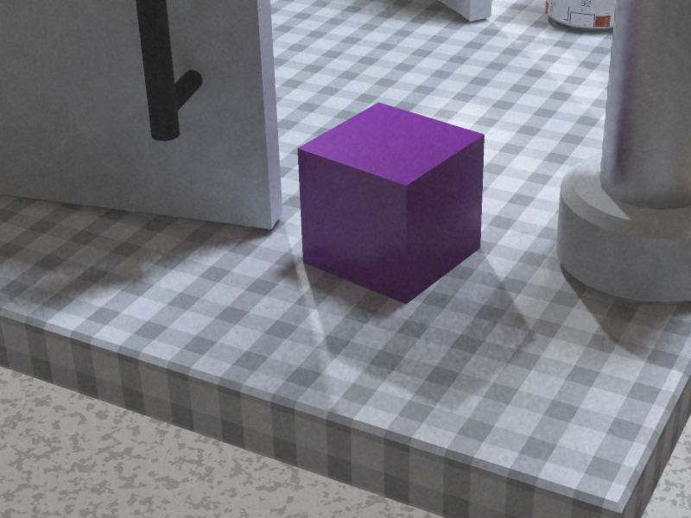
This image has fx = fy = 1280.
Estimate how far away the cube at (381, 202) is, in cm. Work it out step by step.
Physical size ≈ 7.2 cm
Opposite edges: (300, 199), (481, 206)
Apparent size = √((481 - 300)² + (206 - 199)²) = 181 px
Depth = focal length · physical size / apparent size = 1280 · 7.2 / 181 = 50.9 cm
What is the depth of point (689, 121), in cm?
45.2
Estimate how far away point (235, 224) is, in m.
0.533
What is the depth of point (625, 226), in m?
0.464
